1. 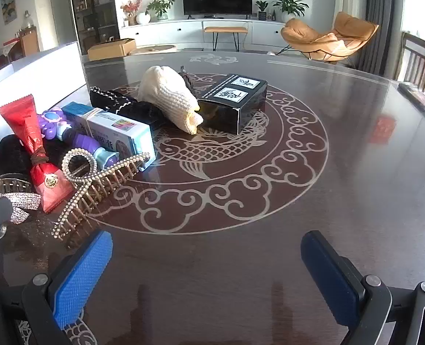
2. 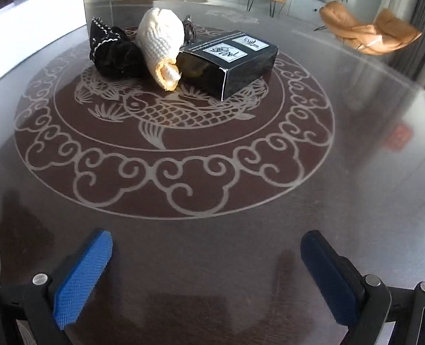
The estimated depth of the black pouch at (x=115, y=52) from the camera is 169 mm.
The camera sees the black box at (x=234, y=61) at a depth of 171 mm.
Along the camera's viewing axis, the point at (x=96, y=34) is 175 mm out.
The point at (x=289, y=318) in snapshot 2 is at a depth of 97 mm.
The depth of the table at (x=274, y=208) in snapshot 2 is 136 mm.
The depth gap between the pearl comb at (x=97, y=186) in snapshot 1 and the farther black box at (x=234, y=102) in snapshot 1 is 62 mm.
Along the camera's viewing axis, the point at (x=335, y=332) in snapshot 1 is 102 mm out.
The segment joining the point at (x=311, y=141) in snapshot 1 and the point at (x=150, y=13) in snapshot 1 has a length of 3188 mm.
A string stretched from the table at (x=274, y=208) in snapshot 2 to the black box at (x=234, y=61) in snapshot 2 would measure 121 mm.
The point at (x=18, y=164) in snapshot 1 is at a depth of 170 mm.
